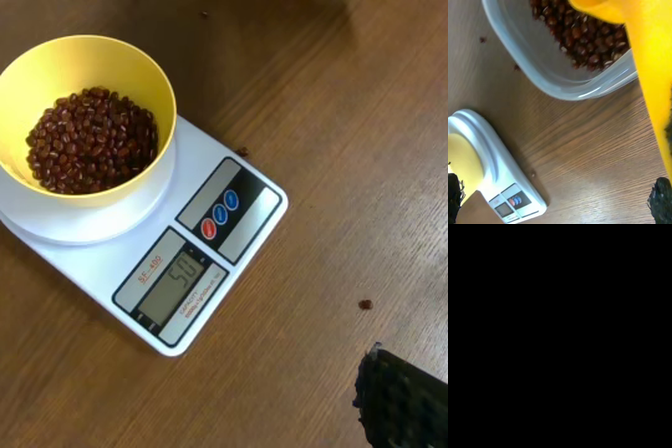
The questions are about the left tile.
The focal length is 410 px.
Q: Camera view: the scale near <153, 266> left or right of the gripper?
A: left
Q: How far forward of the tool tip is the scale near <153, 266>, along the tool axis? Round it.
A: ~0.17 m
